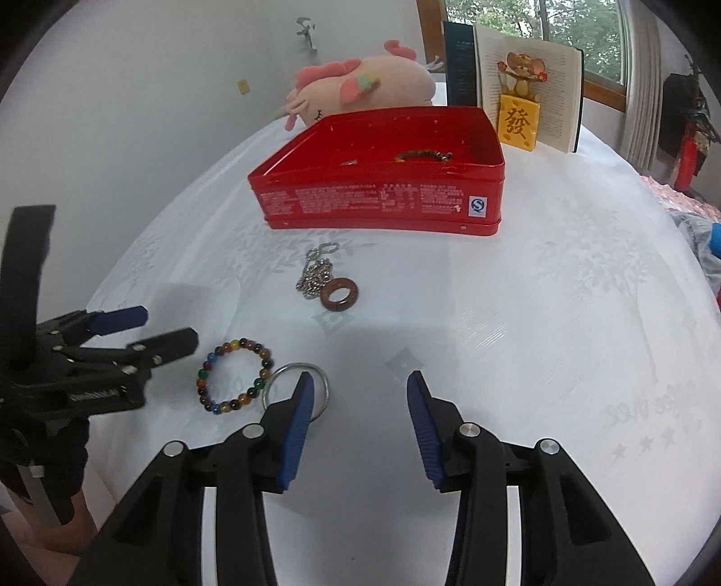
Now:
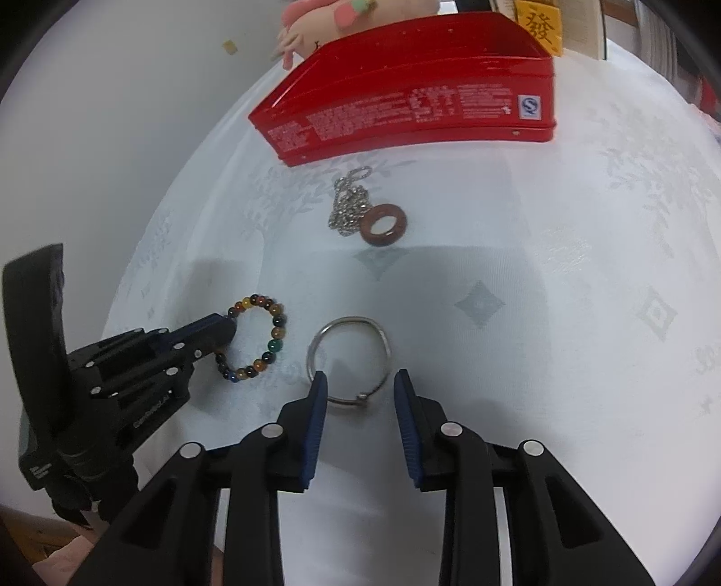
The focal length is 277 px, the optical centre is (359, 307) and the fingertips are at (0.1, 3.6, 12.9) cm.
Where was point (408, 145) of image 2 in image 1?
[373, 229]
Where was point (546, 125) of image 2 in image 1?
[490, 222]
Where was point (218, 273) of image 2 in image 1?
[196, 307]
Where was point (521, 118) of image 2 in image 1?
[469, 216]
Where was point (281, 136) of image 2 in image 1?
[271, 201]
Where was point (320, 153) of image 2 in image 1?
[300, 222]
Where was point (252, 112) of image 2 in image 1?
[251, 173]
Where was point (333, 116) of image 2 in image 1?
[316, 194]
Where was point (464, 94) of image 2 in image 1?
[424, 192]
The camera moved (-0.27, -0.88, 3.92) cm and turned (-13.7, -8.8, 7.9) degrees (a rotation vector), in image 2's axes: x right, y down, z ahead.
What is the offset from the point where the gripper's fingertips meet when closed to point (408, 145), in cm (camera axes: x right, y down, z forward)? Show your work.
In image 1: (373, 229)
Lens distortion: too large to triangulate
Depth by eye ≈ 18.6 cm
Right of the camera ≈ 3.8 cm
Down from the camera ≈ -12.6 cm
From the fingertips = (right, down, depth) − fingertips = (3.8, -12.6, 18.6) − (0.1, 3.6, 12.9) = (3.7, -16.2, 5.7) cm
If I closed now, would that point be between the fingertips? no
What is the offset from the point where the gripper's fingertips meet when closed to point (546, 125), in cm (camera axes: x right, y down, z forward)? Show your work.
In image 1: (490, 222)
Lens distortion: too large to triangulate
Depth by eye ≈ 12.6 cm
Right of the camera ≈ 12.9 cm
Down from the camera ≈ -12.5 cm
From the fingertips = (right, down, depth) − fingertips = (12.9, -12.5, 12.6) − (0.1, 3.6, 12.9) = (12.8, -16.1, -0.3) cm
If I closed now, would that point be between the fingertips? no
